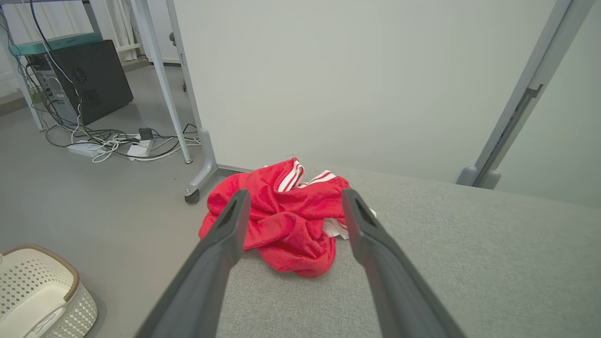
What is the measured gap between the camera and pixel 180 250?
75.4 centimetres

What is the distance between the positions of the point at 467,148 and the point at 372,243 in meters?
0.786

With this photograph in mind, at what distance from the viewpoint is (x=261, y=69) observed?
701 mm

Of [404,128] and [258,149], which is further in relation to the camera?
[258,149]

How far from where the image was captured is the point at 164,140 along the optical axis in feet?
4.439

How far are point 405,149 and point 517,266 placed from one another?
49.8cm

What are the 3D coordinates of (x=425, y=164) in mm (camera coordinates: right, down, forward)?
(408, -49, 743)

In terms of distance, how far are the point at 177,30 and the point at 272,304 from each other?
2.664 ft

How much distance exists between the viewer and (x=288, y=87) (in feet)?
2.337

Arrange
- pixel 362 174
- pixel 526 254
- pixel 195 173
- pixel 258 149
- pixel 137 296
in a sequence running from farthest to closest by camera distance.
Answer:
1. pixel 195 173
2. pixel 258 149
3. pixel 137 296
4. pixel 362 174
5. pixel 526 254

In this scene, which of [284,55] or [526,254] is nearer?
[526,254]

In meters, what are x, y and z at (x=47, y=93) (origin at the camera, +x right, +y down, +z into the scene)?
(-1.372, -0.464, 1.160)

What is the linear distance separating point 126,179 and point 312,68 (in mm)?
989

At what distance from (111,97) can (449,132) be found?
177.7 centimetres

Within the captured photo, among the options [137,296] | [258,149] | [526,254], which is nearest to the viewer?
[526,254]

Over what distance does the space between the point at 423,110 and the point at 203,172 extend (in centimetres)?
84.6

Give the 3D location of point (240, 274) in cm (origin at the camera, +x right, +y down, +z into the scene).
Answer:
(-7.4, 11.8, 28.0)

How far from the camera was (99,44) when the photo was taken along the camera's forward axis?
1234mm

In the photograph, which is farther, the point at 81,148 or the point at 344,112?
the point at 81,148

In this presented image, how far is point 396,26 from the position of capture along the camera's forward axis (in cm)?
56.5

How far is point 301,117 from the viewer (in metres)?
0.759

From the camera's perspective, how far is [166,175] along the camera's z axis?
107.7cm

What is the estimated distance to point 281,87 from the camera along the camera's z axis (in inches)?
28.28
